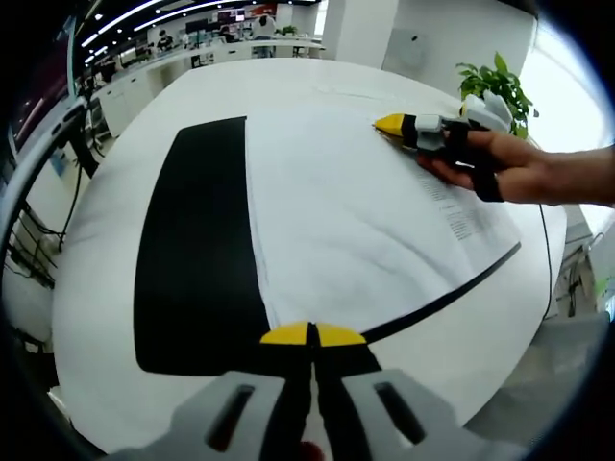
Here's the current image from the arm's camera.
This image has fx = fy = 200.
**what depth is the surface at [398, 157] at
Measure in meters. Roughly is fine.**
The z-distance from the camera to the surface at [398, 157] is 0.23 metres.

**What is the distance between the surface at [466, 244] and the blank page located at [356, 211], measured point to point? Measure in meters. Roughly is fine.**
The distance of the surface at [466, 244] from the blank page located at [356, 211] is about 0.13 metres.

**State how much farther from the camera the blank page located at [356, 211] is than the surface at [386, 354]. Measure in meters. Roughly is fine.**
From the camera, the blank page located at [356, 211] is more distant than the surface at [386, 354] by 0.06 metres.

**Tell me the distance from the viewpoint to the surface at [228, 94]. Measure in meters. Roughly is fine.**
Along the camera's viewing axis, the surface at [228, 94] is 0.33 metres out.

**Which is closest to the camera between the surface at [171, 135] and the surface at [466, 244]?**
When the surface at [171, 135] and the surface at [466, 244] are compared by distance to the camera, the closer is the surface at [466, 244].

